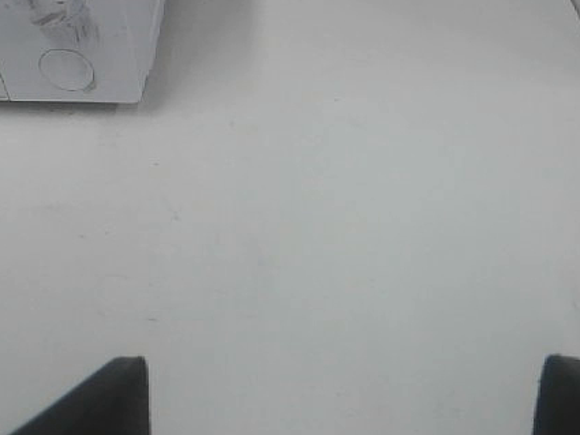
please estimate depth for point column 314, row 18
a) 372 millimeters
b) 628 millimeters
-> b
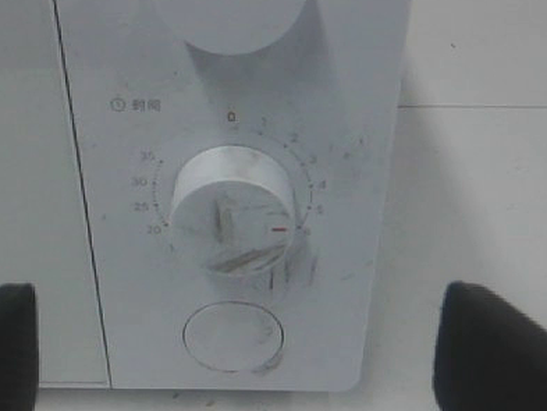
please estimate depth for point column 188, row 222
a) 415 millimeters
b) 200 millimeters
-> b
